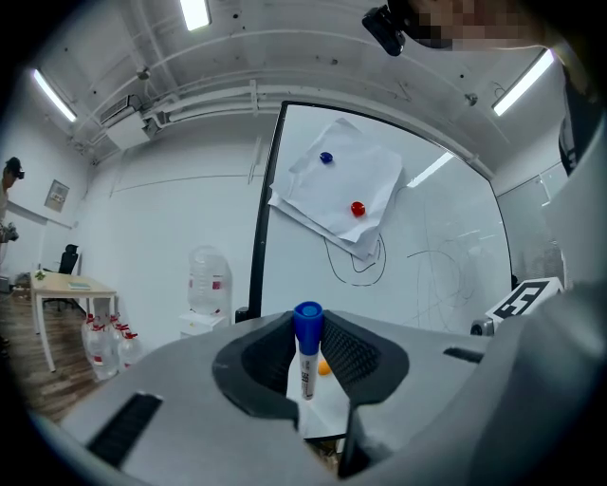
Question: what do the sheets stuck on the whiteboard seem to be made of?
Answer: white paper

Question: Looking at this photo, what's the depth of the blue-capped white marker seen at 306,353 in cm?
Answer: 10.5

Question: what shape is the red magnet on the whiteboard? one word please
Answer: round

Question: Along the viewing direction, how far away is the surface at 340,140 in cm?
Answer: 31.1

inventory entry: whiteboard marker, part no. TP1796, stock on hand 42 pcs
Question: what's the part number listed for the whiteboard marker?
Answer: TP1796

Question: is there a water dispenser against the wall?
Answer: yes, there is

